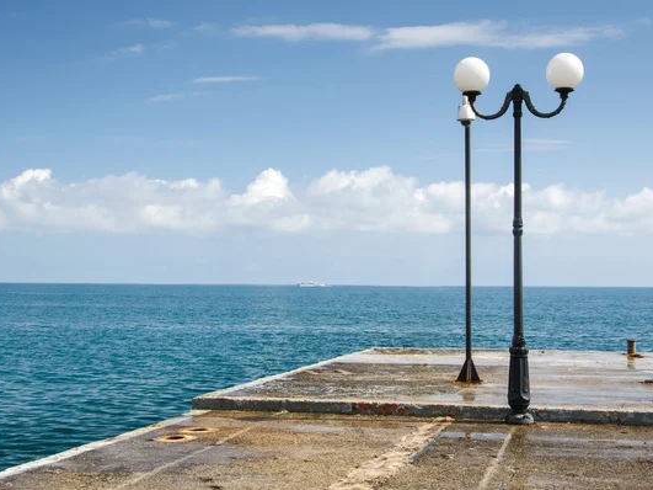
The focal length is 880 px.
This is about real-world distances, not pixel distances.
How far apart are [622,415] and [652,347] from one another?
176 ft

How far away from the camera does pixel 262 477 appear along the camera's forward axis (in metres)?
9.04

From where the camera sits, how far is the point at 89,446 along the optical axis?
10.7m

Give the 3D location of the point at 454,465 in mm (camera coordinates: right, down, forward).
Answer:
(1390, 2400, 9533)

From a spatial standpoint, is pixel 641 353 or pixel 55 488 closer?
pixel 55 488

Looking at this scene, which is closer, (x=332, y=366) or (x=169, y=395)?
(x=332, y=366)

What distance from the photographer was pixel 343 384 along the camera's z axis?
52.8ft

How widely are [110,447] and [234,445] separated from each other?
149cm

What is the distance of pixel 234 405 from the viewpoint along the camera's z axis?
13492mm

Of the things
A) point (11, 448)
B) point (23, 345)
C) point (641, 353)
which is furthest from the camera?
point (23, 345)

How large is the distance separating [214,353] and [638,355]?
108 ft

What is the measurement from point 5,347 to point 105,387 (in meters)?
26.8

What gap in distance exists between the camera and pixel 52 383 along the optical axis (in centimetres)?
3675

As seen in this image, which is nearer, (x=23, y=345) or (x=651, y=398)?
(x=651, y=398)

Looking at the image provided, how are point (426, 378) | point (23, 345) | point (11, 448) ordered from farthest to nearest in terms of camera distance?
point (23, 345), point (11, 448), point (426, 378)

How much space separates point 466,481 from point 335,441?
2537 mm

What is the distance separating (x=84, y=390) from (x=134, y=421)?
32.3ft

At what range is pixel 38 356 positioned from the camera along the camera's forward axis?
169ft

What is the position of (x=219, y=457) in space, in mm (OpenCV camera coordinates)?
(-1217, 2414, 10006)

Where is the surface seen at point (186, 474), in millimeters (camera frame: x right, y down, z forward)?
(-1460, 2389, 9164)

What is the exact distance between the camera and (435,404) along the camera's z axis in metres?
13.0

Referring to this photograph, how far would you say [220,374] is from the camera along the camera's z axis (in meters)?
40.2

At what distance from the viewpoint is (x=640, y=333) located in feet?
260
